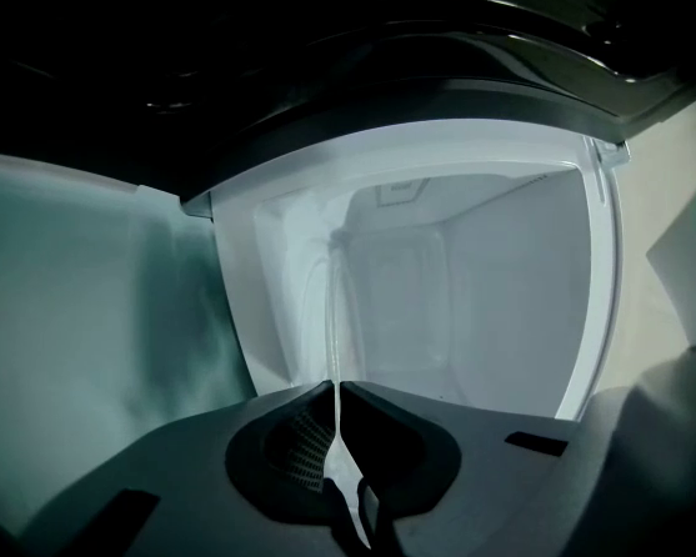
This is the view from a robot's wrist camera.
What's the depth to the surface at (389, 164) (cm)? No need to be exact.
7 centimetres, roughly.
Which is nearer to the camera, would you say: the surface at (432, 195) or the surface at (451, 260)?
That would be the surface at (432, 195).
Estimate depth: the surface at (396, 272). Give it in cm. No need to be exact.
It's about 33 centimetres away.
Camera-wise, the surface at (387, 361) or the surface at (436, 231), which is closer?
Looks like the surface at (436, 231).
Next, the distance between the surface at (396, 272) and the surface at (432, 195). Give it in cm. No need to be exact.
I get 15 centimetres.
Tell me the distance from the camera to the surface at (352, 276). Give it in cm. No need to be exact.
It's about 34 centimetres away.
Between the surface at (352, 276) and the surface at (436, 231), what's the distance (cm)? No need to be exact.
The distance is about 16 centimetres.
